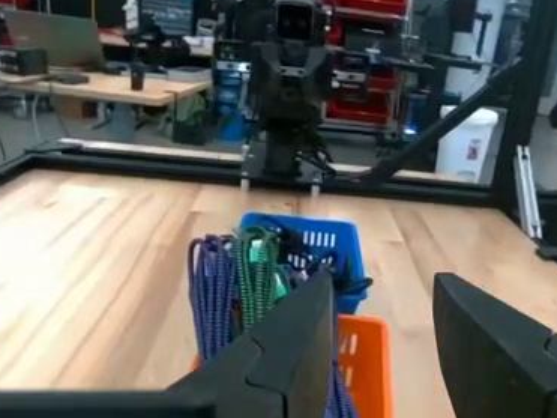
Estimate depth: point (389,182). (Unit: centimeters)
78.3 cm

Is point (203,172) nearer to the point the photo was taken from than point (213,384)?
no

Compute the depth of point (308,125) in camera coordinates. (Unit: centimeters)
74.7 cm

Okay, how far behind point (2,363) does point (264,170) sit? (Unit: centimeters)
39.8 cm

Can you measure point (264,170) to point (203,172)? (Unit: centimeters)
9.4 cm

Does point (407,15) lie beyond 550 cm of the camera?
no

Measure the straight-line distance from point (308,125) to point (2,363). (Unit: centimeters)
51.0 cm

